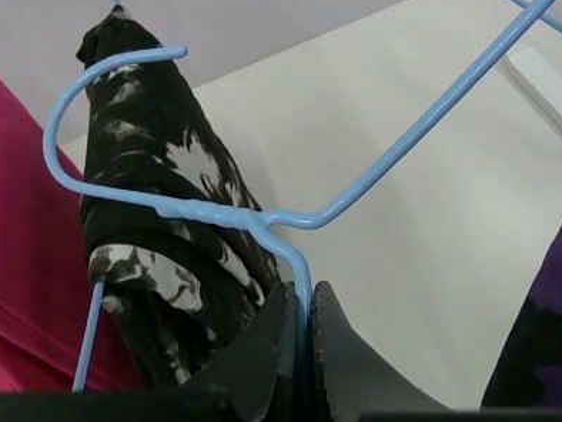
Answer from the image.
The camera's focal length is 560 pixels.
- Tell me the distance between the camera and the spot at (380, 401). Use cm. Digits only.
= 3.3
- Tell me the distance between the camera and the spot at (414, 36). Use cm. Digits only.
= 66.5
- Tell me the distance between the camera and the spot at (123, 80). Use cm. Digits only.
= 32.8
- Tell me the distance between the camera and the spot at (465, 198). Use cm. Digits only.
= 51.4
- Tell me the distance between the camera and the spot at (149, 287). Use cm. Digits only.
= 25.3
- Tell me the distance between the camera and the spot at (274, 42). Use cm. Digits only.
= 70.8
